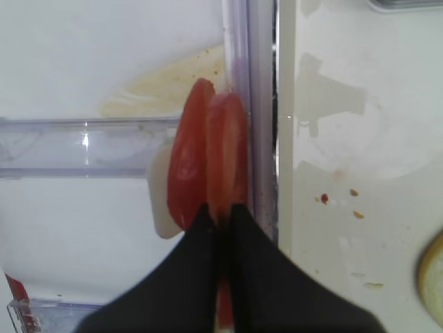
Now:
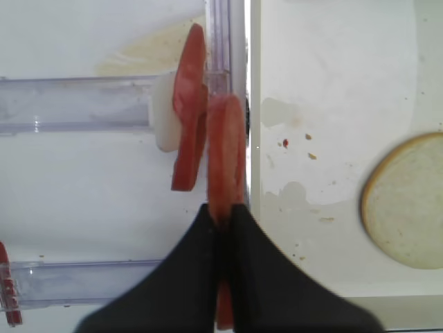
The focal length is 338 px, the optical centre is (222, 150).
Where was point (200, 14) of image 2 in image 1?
[218, 44]
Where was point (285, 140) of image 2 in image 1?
[324, 195]
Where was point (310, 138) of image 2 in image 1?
[357, 194]
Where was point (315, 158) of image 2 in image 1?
[362, 217]
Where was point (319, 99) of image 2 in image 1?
[370, 149]
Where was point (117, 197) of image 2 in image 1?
[129, 245]
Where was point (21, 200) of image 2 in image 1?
[33, 241]
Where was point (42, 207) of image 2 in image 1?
[54, 249]
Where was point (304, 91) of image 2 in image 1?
[351, 139]
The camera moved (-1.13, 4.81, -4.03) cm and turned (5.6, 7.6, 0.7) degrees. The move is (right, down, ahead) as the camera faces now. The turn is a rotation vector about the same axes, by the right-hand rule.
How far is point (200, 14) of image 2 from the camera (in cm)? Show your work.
Match in image 1: (218, 44)
Lens distortion: small
Without the rotation = (218, 44) rotated by (-5.6, -7.6, -0.7) degrees = (172, 79)
Disparity in y = 79 − 14 = 65 px
Pixels from centre = 79 − 150 = -71 px
Depth = (focal length × move down − pixels from centre × move ahead) ÷ disparity = (338 × 4.81 − (-71) × (-4.03)) ÷ 65 = (1625.78 − 286.13) ÷ 65 = 1339.65 ÷ 65 = 20.6 cm
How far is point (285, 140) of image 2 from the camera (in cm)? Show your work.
Match in image 1: (324, 195)
Lens distortion: small
Without the rotation = (324, 195) rotated by (-5.6, -7.6, -0.7) degrees = (279, 226)
Disparity in y = 226 − 140 = 86 px
Pixels from centre = 226 − 150 = 76 px
Depth = (focal length × move down − pixels from centre × move ahead) ÷ disparity = (338 × 4.81 − 76 × (-4.03)) ÷ 86 = (1625.78 − (-306.28)) ÷ 86 = 1932.06 ÷ 86 = 22.5 cm
